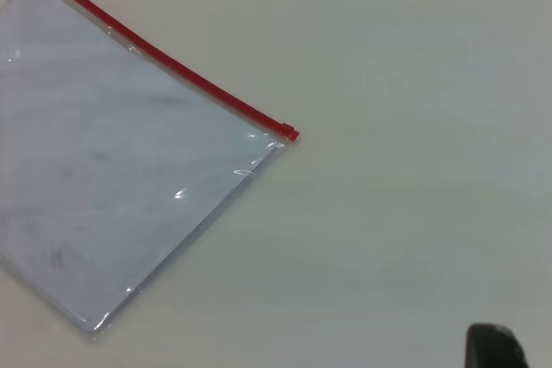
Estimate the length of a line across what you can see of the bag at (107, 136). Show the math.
Physical size: about 24.0 cm
Edge pixels: (18, 275), (162, 52)
Size in pixels = sqrt((162 - 18)^2 + (275 - 52)^2) = 265 px
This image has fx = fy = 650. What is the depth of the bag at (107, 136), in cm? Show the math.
Distance = focal length * physical size / size in pixels = 650 * 24.0 / 265 = 58.9 cm
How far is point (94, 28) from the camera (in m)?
0.639
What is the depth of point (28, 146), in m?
0.567
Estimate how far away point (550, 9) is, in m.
0.659
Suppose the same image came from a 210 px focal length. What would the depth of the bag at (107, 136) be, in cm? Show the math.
Distance = focal length * physical size / size in pixels = 210 * 24.0 / 265 = 19.0 cm
